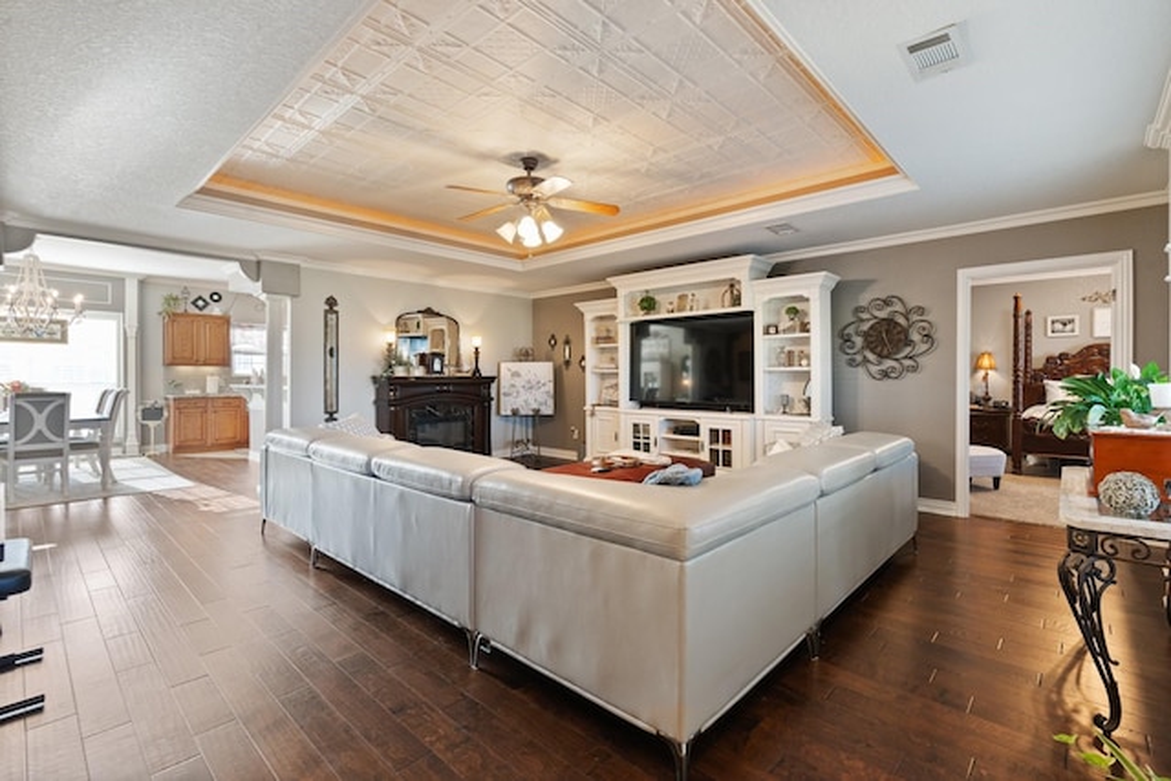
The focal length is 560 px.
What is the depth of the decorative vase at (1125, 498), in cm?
185.3
